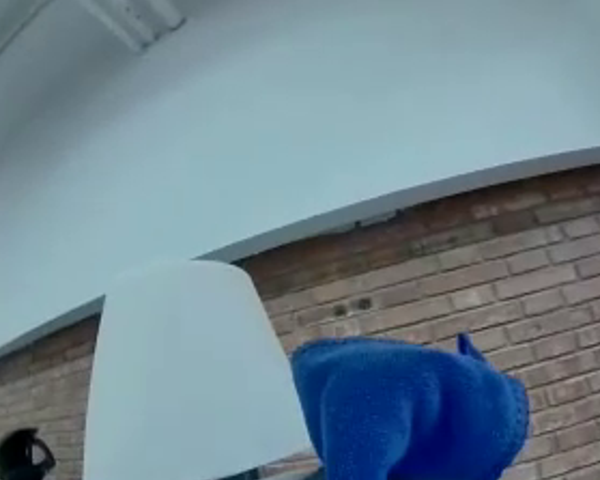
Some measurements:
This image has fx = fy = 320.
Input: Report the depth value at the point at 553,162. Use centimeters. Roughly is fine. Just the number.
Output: 72
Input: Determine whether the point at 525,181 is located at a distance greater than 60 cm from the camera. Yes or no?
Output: Yes.
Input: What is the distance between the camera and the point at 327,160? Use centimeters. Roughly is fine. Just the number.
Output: 92
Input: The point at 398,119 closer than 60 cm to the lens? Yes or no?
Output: No.
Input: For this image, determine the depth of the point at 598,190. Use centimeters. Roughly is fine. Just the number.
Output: 73
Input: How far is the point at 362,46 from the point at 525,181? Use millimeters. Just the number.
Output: 700
